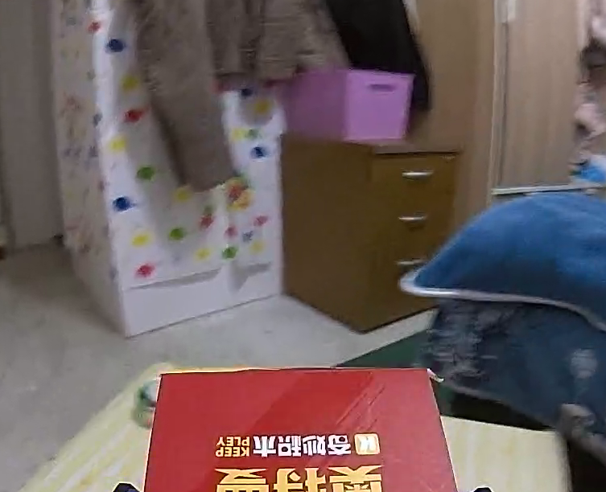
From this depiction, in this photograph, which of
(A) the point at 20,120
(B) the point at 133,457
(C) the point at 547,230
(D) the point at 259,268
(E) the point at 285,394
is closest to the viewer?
(E) the point at 285,394

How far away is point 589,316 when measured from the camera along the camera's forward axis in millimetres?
460

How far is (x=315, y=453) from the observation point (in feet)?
0.38

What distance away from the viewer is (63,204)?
201.1 centimetres

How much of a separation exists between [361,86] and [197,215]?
2.146 ft

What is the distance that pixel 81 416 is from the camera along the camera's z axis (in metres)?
1.14

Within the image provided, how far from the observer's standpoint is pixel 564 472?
0.41 meters

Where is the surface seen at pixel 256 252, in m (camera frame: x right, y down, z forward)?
(-0.164, 0.020, 1.761)

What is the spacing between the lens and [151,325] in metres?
1.59

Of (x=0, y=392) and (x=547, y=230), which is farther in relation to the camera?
(x=0, y=392)

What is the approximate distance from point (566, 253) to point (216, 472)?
1.541 feet

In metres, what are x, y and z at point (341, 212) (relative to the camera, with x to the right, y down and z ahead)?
(0.118, -0.104, 1.530)

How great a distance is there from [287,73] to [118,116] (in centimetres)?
53.1

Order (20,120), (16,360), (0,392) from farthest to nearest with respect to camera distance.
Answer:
(20,120) → (16,360) → (0,392)

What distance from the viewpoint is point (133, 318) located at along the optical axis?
1544 millimetres

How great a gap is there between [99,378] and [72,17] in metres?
1.21

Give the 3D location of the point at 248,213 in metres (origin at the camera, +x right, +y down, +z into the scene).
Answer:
(-0.186, -0.115, 1.707)

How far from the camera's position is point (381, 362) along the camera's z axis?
1.38m

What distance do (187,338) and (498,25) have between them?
4.645 ft

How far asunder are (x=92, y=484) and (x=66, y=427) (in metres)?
0.88

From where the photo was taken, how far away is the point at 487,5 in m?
1.37

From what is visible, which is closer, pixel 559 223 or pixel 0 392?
pixel 559 223

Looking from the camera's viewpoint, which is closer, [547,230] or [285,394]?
[285,394]
